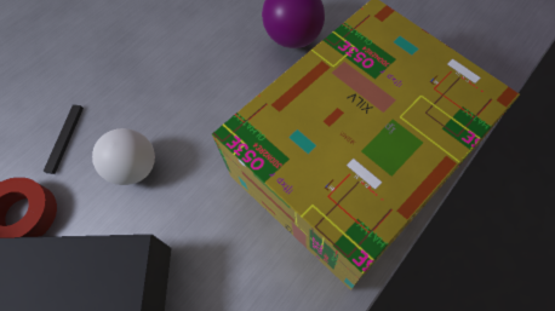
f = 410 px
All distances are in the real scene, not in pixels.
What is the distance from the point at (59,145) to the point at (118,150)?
9.7 centimetres.
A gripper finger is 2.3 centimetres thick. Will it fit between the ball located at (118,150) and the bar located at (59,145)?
Yep.
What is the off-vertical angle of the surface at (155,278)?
0 degrees.
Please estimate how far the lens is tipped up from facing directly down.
26 degrees.
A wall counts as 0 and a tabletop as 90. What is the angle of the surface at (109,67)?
90 degrees.
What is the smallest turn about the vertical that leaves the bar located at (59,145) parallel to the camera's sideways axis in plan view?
80 degrees.
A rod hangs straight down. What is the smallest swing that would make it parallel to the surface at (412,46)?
90 degrees.
